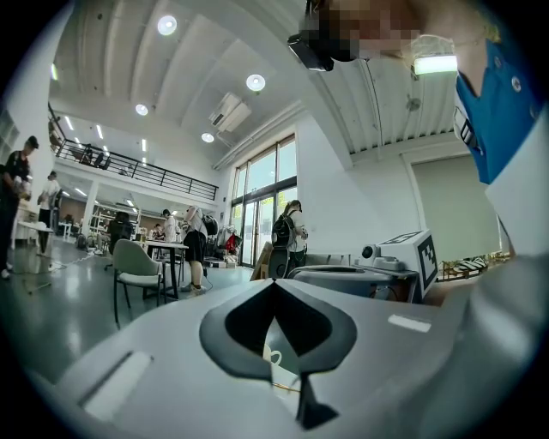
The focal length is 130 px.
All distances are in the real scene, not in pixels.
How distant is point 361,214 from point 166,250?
372.6 centimetres

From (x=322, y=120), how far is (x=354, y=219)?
173.7 cm

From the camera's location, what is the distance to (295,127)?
3.55 metres

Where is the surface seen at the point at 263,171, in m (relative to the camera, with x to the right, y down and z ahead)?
(-0.328, -1.624, 4.655)

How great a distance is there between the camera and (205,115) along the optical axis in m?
4.16

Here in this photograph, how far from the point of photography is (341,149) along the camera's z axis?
1.86 metres

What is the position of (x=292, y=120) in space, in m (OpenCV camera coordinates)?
(0.647, -3.161, 3.701)

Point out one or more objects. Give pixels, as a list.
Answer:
- grey chair (135, 262)
- handle (273, 353)

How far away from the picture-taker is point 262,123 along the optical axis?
14.899 feet

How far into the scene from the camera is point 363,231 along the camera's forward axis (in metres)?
2.00

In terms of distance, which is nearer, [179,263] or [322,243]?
[179,263]

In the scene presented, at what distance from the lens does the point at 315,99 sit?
111.6 cm

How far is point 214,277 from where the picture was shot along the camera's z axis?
2.71 metres

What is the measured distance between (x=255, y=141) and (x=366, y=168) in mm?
4094

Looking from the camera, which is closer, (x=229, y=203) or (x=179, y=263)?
(x=179, y=263)

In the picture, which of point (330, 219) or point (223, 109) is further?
point (223, 109)

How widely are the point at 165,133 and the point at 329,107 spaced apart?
6672 mm

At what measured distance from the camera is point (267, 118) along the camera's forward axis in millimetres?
4329
